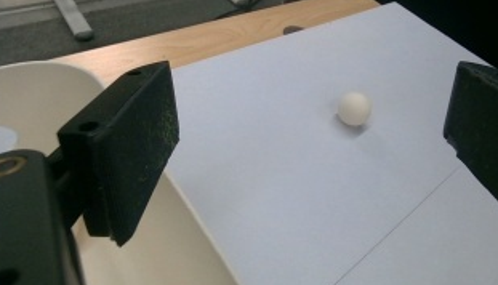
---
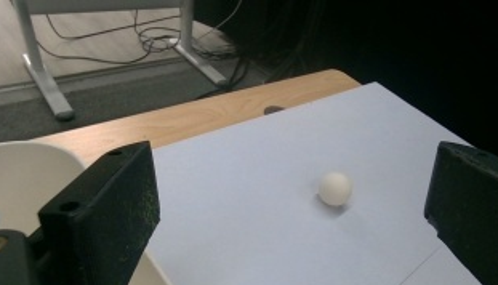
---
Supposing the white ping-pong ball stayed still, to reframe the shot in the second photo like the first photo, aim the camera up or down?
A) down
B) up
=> A) down
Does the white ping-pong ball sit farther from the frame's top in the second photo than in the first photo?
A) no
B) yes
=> B) yes
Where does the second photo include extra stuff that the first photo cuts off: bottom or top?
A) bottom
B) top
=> B) top
